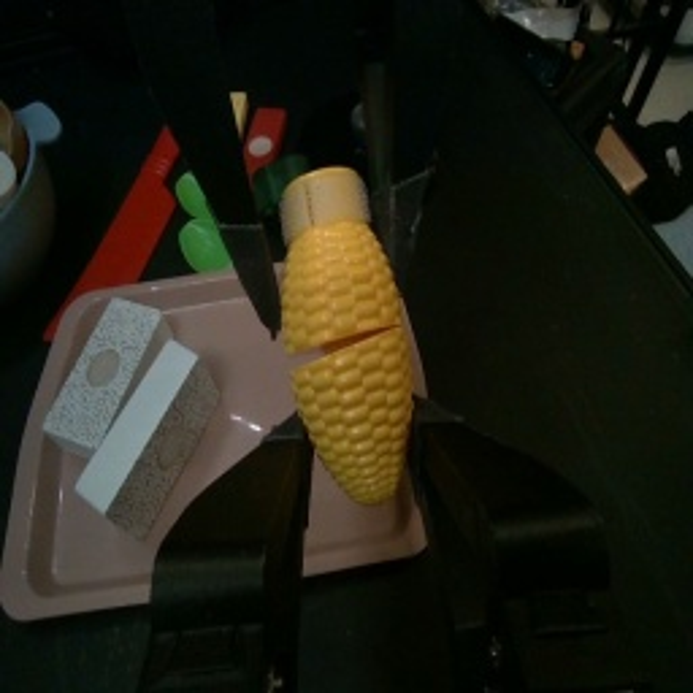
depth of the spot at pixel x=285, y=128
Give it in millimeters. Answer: About 360 mm.
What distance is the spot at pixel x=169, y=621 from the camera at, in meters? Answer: I'd say 0.069 m.
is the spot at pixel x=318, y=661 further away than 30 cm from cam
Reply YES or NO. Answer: NO
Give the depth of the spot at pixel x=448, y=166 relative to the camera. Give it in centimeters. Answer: I'd estimate 33.6 cm.
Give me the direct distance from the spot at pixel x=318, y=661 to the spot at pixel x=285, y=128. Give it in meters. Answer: Approximately 0.301 m.
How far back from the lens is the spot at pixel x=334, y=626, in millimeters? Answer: It's about 203 mm away.
